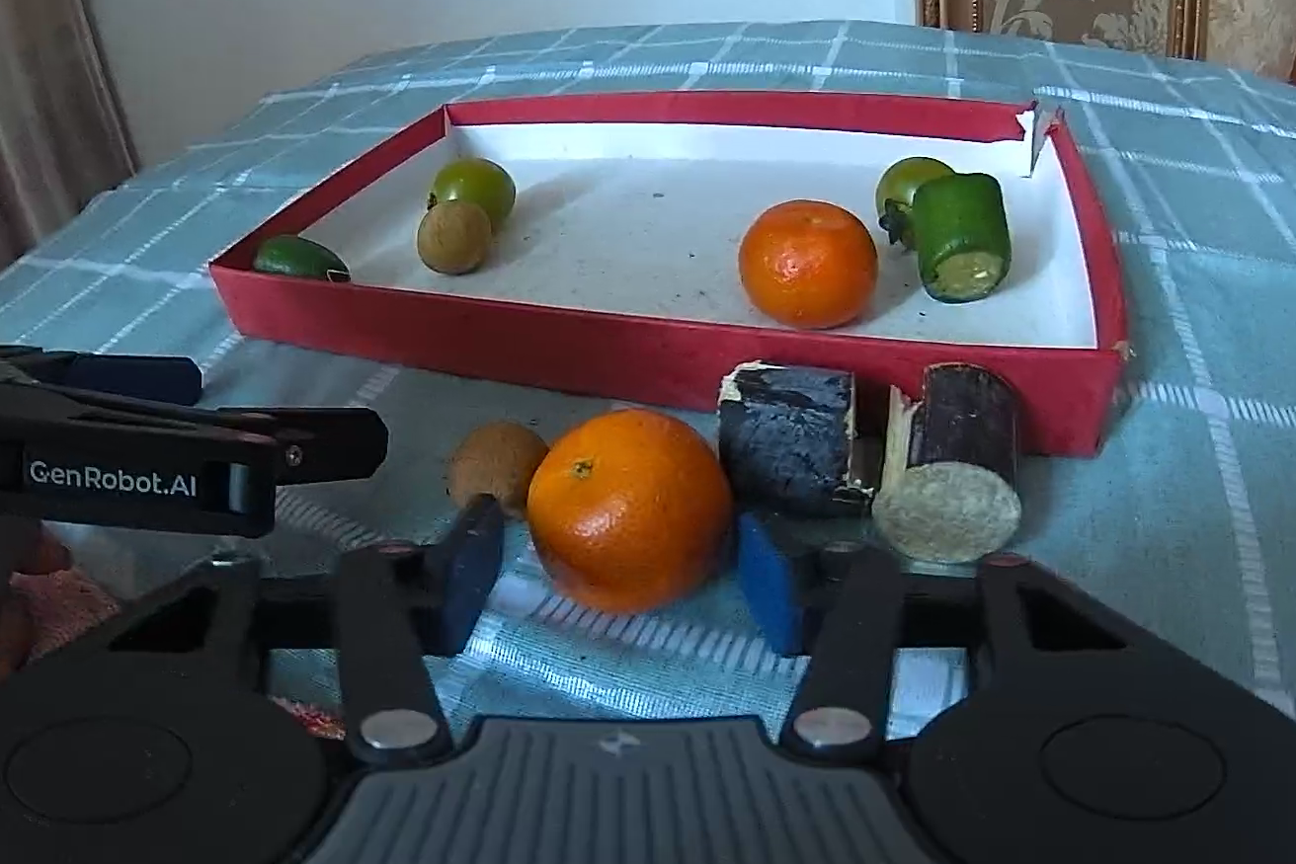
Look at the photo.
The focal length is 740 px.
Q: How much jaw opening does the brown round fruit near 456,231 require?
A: I'd say 29 millimetres.
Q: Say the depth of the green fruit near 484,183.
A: I'd say 297 millimetres.
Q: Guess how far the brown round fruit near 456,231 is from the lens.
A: I'd say 273 millimetres.
